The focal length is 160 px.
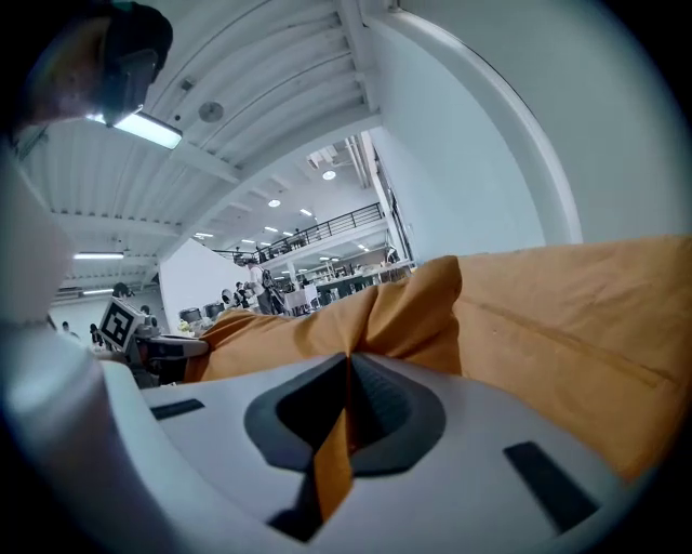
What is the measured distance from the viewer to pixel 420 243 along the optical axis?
203.1 centimetres

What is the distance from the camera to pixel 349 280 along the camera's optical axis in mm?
2260

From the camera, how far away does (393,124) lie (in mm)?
1216

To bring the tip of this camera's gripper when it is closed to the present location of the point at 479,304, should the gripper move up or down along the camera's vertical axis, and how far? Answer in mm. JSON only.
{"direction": "down", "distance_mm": 121}

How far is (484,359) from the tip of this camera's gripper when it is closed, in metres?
1.021

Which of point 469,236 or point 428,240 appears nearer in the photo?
point 469,236

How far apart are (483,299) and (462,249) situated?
374 millimetres

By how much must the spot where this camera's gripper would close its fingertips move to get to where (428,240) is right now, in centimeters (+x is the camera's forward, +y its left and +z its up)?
(148.7, -86.2, 36.9)

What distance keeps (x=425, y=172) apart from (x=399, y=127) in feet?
1.728

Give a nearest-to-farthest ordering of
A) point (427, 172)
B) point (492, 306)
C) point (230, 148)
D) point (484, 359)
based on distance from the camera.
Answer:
point (492, 306)
point (484, 359)
point (427, 172)
point (230, 148)

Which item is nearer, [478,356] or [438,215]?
[478,356]

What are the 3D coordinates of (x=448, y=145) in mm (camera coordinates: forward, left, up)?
(608, -498, 621)

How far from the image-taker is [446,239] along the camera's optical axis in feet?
3.695

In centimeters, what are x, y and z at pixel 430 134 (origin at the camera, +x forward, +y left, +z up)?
(71.1, -48.0, 78.6)

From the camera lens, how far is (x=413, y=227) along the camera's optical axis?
6.942 feet

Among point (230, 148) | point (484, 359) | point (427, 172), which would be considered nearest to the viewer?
point (484, 359)

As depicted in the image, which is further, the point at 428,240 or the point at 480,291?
the point at 428,240

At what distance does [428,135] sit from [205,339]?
1.287 meters

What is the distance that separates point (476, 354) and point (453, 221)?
828 millimetres

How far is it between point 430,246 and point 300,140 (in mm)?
1944

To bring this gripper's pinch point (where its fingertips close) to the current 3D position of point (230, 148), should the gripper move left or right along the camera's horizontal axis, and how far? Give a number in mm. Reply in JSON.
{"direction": "left", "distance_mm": 1406}

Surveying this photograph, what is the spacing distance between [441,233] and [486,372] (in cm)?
101.1

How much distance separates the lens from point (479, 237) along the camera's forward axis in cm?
65.8

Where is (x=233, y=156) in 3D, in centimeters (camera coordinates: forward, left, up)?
(155.3, 146.4, 145.9)

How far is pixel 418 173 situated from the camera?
1.180 m

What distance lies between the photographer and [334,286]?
2330mm

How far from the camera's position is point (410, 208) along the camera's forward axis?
6.390 ft
